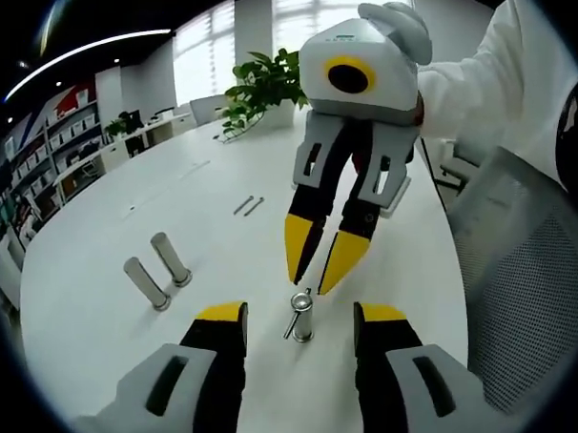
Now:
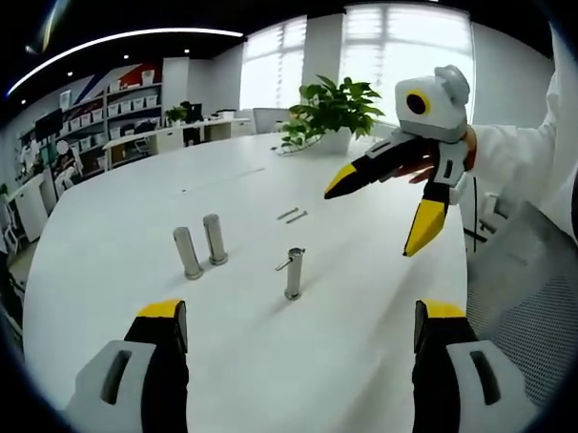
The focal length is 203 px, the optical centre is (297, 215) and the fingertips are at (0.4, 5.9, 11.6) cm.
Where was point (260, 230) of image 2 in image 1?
[218, 231]
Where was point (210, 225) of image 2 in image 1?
[159, 246]
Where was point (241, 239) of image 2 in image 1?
[200, 248]
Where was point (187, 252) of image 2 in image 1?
[145, 282]
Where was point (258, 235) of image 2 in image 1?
[217, 238]
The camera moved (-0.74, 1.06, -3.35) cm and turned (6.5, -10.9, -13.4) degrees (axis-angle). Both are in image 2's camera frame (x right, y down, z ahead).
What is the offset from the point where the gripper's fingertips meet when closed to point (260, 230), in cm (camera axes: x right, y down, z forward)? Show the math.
Same point in image 1: (218, 231)
Lens distortion: small
Without the rotation = (218, 231) rotated by (-6.5, 10.9, 13.4) degrees = (255, 239)
Shift in y = 239 - 230 = 9 px, too small to triangulate
Estimated depth ~ 31.9 cm
Right of the camera = (x - centre x) * depth / focal length = (260 - 297) * 31.9 / 203 = -5.8 cm
Down from the camera = (y - centre y) * depth / focal length = (230 - 215) * 31.9 / 203 = 2.4 cm
From the fingertips = (right, down, depth) - fingertips = (-5.8, 2.4, 31.9) - (0.4, 5.9, 11.6) = (-6.2, -3.5, 20.3) cm
Would closing now pinch that exact spot? no
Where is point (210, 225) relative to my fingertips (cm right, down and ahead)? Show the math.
Same point in image 1: (159, 246)
Lens distortion: too large to triangulate
Estimated depth ~ 21.7 cm
Right of the camera ~ -10.0 cm
Down from the camera ~ 1.1 cm
From the fingertips = (right, down, depth) - fingertips = (-10.0, 1.1, 21.7) - (0.4, 5.9, 11.6) = (-10.4, -4.8, 10.1) cm
Would closing now pinch that exact spot? no
